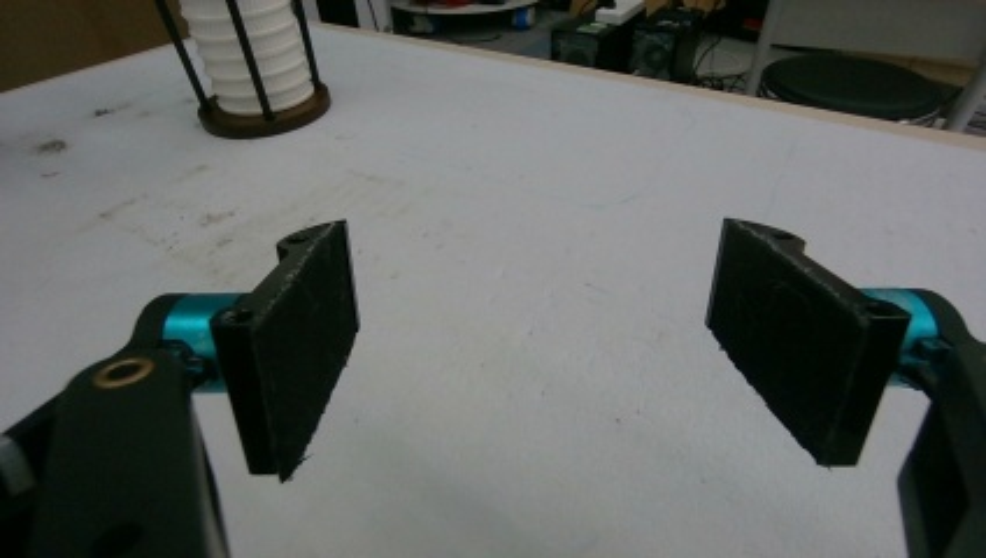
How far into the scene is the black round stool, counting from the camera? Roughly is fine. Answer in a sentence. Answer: In camera coordinates, the black round stool has a depth of 96 cm.
